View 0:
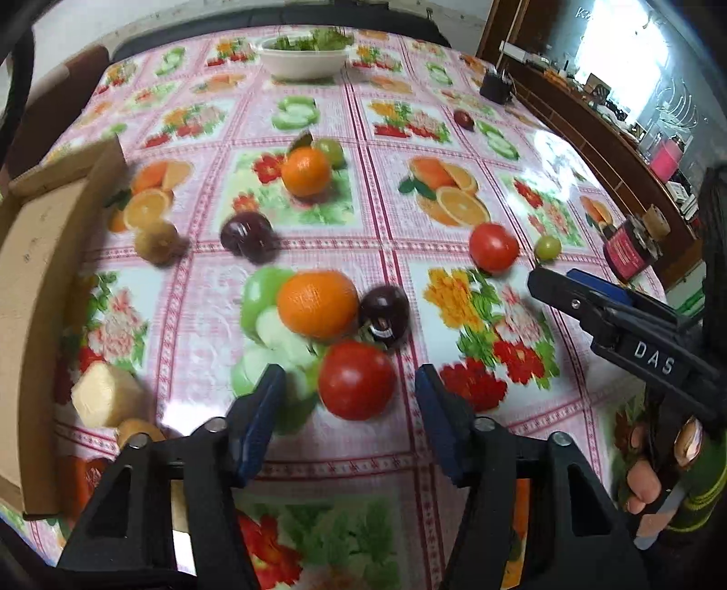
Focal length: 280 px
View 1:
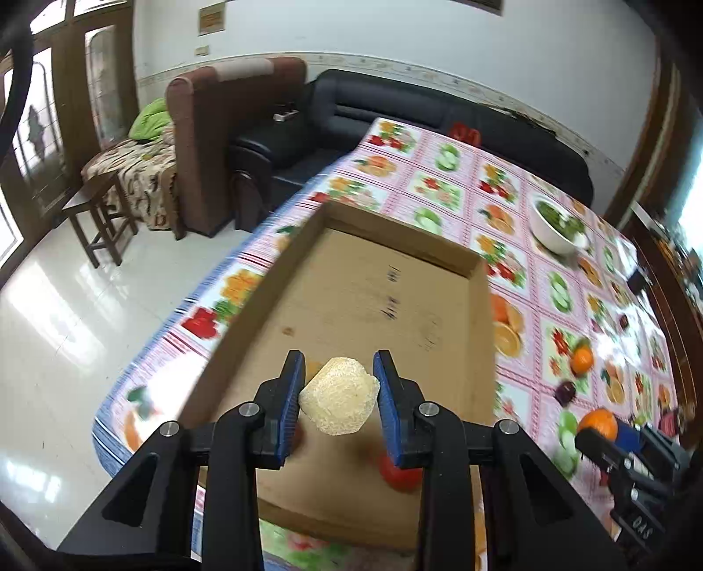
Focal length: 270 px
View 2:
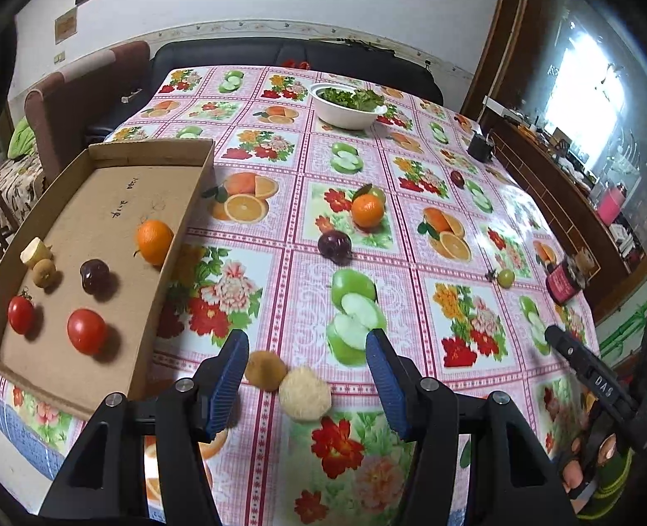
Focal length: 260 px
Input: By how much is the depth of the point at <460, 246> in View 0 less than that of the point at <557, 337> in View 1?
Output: 88 mm
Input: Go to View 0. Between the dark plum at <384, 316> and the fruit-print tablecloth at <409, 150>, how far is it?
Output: around 185 mm
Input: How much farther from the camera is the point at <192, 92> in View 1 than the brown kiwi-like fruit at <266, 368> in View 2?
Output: 632 mm
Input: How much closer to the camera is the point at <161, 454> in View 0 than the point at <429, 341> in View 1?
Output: 179 mm
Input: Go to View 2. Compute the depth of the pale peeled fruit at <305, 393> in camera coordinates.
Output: around 126 mm
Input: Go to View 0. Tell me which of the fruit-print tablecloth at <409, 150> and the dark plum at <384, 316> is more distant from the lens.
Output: the fruit-print tablecloth
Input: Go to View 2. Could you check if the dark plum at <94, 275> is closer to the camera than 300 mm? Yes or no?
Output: yes
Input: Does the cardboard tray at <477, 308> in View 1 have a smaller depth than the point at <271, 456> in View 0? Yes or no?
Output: no
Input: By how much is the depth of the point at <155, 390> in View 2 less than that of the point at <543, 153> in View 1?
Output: 931 mm
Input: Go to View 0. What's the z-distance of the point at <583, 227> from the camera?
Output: around 227 mm
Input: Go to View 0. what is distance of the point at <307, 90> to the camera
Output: around 273 mm
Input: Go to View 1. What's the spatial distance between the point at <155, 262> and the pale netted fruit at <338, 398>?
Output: around 1580 mm
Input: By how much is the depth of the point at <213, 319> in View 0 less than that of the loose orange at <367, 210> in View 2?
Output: 115 mm
